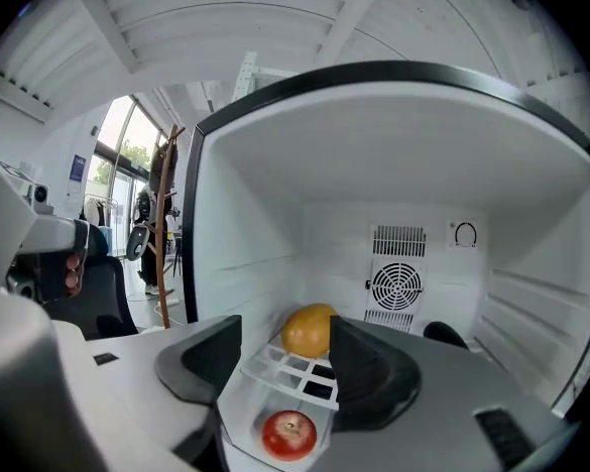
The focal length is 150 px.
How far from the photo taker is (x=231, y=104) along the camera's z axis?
92mm

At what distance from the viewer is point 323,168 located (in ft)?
0.471

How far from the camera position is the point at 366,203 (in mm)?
248

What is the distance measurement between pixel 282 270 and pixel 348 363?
0.166 meters

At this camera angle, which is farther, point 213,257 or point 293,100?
point 213,257

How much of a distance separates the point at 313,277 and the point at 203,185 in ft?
0.789

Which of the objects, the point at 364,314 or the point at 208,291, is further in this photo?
the point at 364,314

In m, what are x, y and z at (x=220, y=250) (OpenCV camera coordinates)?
(-0.063, 0.012, 0.121)

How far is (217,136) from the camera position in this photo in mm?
98

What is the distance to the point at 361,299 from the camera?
9.79 inches

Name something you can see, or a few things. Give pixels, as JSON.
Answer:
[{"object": "apple", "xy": [290, 434]}]

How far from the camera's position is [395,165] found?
0.399 ft

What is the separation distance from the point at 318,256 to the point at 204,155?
23.4cm

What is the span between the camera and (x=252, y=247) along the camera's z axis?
0.527ft

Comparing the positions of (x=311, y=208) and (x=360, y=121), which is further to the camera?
(x=311, y=208)

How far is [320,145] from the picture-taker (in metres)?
0.107

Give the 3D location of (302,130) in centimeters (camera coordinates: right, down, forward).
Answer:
(0.5, -7.1, 9.2)
